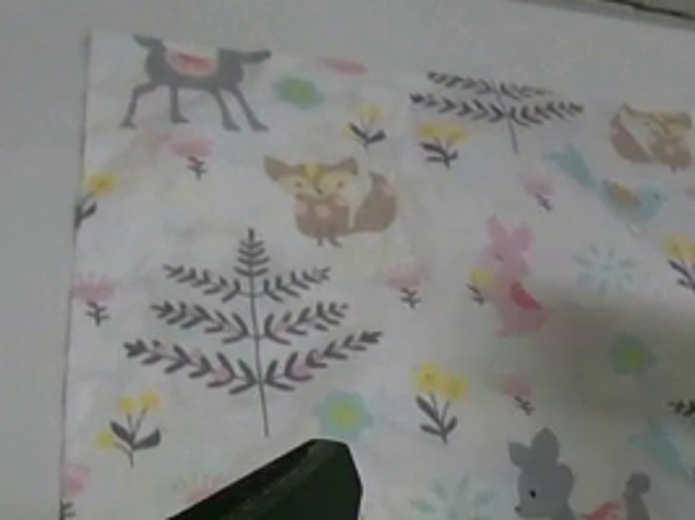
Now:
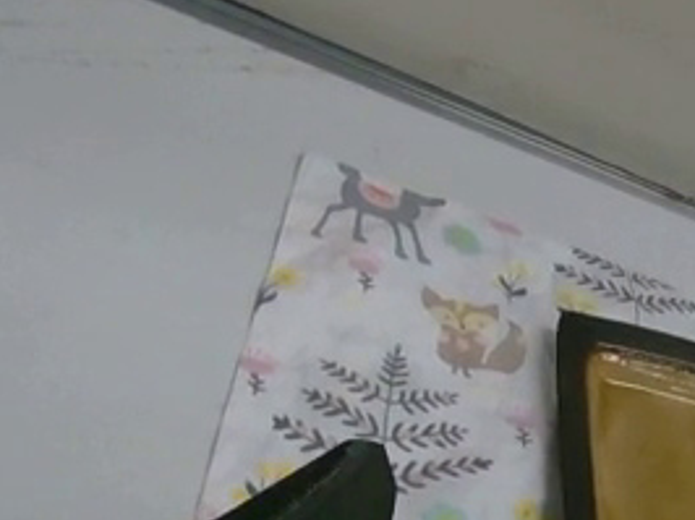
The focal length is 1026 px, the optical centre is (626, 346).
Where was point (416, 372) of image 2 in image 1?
[277, 255]
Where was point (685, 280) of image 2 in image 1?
[560, 80]
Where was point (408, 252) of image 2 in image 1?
[239, 121]
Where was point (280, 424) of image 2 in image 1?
[135, 350]
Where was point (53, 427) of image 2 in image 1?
out of view
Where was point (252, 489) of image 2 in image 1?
[119, 430]
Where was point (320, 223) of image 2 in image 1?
[129, 112]
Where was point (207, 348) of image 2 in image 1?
[30, 286]
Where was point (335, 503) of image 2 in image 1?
on the gripper
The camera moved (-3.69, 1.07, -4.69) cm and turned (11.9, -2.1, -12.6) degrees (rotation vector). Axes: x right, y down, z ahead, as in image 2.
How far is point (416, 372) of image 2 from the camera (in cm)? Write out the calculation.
Same point in image 1: (277, 255)
Lens distortion: small
With the camera's turn undone = (277, 255) rotated by (-11.9, 2.1, 12.6) degrees = (324, 398)
Shift in x = 324 − 416 = -92 px
Pixels from centre = 324 − 626 = -302 px
Depth = (focal length × move right − pixels from centre × move ahead) ÷ shift = (1026 × (-3.69) − (-302) × (-4.69)) ÷ (-92) = (-3785.94 − 1416.38) ÷ (-92) = -5202.32 ÷ (-92) = 56.5 cm
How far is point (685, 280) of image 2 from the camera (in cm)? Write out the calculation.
Same point in image 1: (560, 80)
Lens distortion: small
With the camera's turn undone = (560, 80) rotated by (-11.9, 2.1, 12.6) degrees = (634, 294)
Shift in x = 634 − 685 = -51 px
Pixels from centre = 634 − 626 = 8 px
Depth = (focal length × move right − pixels from centre × move ahead) ÷ shift = (1026 × (-3.69) − 8 × (-4.69)) ÷ (-51) = (-3785.94 − (-37.52)) ÷ (-51) = -3748.42 ÷ (-51) = 73.5 cm
